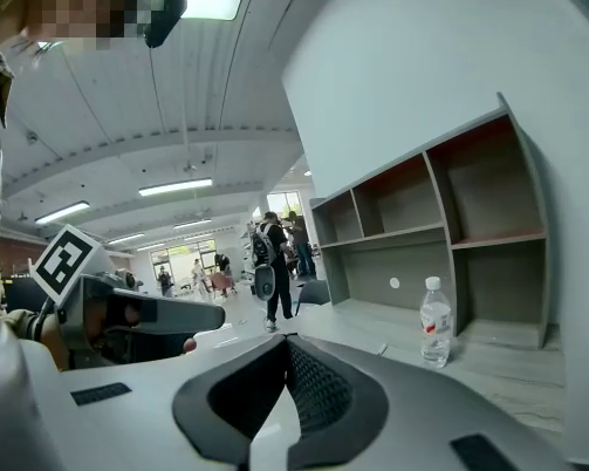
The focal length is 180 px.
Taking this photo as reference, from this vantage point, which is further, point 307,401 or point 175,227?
point 175,227

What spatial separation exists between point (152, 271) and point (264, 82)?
4.704 meters

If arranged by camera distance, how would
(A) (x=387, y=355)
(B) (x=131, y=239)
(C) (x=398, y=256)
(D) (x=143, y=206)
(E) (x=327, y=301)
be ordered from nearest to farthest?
(A) (x=387, y=355) → (C) (x=398, y=256) → (E) (x=327, y=301) → (D) (x=143, y=206) → (B) (x=131, y=239)

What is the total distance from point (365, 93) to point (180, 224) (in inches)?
178.51

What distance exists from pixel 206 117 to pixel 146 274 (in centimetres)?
403.9

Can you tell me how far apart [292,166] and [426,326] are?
3.556 m

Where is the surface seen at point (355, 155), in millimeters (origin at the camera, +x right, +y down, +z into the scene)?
(292, -386, 791)

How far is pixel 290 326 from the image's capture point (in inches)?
30.92

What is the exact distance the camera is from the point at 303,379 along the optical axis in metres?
0.080

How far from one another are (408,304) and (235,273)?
4320 mm

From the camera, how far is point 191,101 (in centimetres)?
157.8

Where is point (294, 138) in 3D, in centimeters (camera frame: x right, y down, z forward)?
(0.7, -163.7, 280.0)

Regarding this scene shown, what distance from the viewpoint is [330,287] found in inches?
36.89

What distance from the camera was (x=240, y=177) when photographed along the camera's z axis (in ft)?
12.346

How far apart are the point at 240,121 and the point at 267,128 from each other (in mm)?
478

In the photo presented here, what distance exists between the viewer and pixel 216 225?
4.331m

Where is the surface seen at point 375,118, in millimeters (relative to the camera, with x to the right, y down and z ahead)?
(345, -499, 648)

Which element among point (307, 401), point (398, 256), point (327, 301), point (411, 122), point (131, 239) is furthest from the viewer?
point (131, 239)

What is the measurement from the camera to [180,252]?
396.8 centimetres

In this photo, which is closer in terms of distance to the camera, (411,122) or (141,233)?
(411,122)

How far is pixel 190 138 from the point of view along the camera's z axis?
2030mm

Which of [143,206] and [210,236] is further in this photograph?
[210,236]

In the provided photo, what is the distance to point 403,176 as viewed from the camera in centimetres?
61.4
